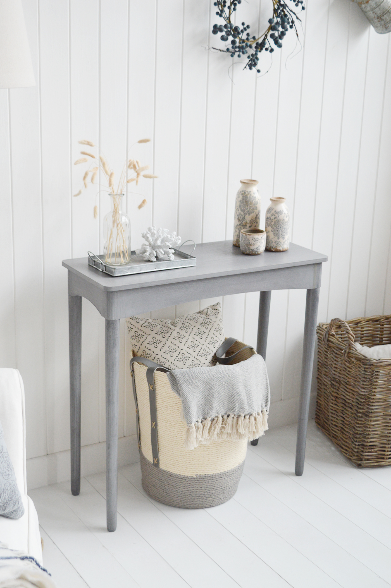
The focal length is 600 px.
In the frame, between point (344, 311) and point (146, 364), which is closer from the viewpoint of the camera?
point (146, 364)

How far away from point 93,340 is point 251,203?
0.74 meters

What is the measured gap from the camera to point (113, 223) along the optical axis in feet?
5.95

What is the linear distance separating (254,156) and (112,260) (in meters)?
0.77

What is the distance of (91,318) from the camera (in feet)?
6.93

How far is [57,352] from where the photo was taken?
207 centimetres

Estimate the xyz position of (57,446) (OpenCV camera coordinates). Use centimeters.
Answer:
(-50, 55, 216)

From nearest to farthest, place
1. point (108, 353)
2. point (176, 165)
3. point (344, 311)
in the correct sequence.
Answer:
1. point (108, 353)
2. point (176, 165)
3. point (344, 311)

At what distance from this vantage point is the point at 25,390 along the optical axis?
2043mm

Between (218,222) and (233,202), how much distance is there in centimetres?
10

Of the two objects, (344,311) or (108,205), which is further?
(344,311)

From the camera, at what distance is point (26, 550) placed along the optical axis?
1278mm

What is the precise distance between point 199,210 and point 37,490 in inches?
46.1

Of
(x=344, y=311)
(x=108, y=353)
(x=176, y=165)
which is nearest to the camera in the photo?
(x=108, y=353)

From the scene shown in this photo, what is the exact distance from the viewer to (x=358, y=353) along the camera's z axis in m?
2.27

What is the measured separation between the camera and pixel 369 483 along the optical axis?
2254mm

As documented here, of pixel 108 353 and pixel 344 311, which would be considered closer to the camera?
pixel 108 353

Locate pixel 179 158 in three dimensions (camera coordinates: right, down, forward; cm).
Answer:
(-6, -48, 212)

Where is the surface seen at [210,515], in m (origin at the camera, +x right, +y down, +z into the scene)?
(0.05, 0.76, 2.03)

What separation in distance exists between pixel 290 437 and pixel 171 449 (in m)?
0.78

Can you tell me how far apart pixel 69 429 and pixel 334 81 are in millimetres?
1684

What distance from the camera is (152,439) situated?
200 cm

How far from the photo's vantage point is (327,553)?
6.12 ft
